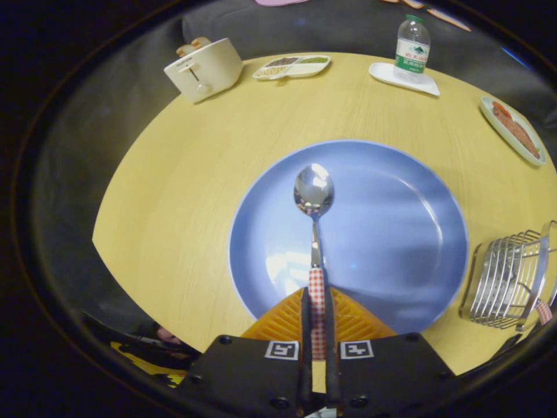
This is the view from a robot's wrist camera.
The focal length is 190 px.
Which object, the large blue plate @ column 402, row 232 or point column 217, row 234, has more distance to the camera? point column 217, row 234
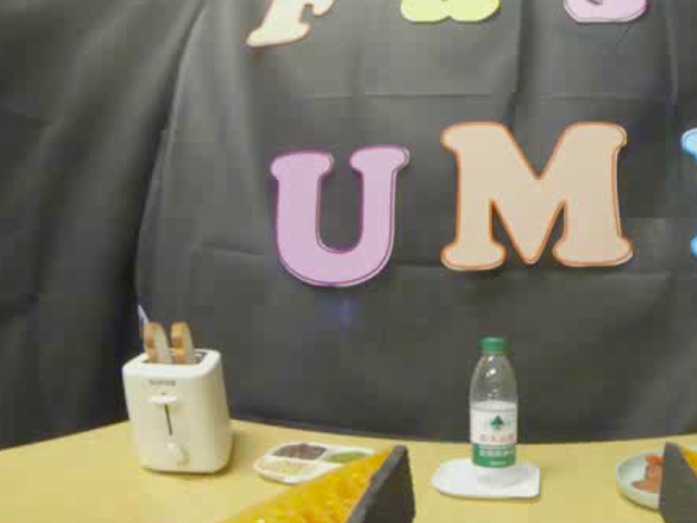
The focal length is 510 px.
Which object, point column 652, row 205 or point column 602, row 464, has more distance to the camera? point column 652, row 205
